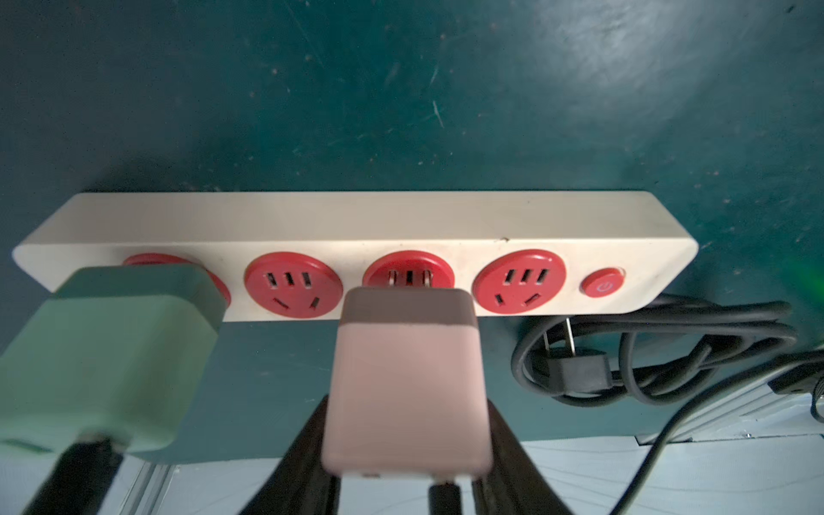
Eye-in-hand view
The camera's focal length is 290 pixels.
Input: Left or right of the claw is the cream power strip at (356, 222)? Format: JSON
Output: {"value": "left"}
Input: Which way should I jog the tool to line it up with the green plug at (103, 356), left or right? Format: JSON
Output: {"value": "left"}
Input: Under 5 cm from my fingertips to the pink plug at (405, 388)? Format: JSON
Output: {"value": true}
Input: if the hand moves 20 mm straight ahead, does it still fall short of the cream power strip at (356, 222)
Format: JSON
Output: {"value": true}
